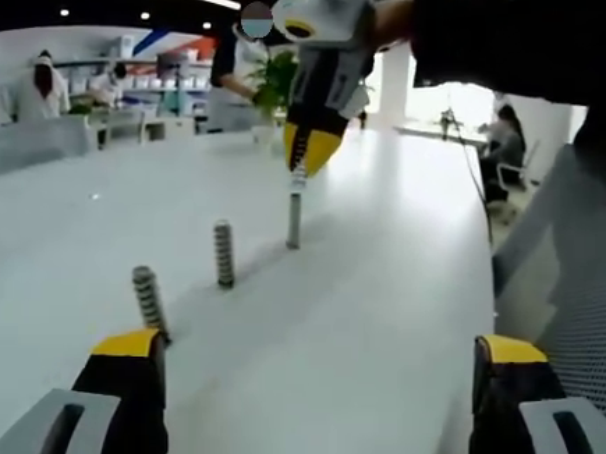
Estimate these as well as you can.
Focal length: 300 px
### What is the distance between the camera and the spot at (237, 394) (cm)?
I'd estimate 14.5 cm.

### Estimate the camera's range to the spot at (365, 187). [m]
Around 0.563 m.

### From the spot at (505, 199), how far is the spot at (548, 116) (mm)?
That's roughly 1831 mm.

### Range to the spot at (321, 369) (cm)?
Roughly 16.8 cm from the viewpoint.

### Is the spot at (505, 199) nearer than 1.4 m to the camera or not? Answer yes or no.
no

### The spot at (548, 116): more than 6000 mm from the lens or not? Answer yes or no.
no

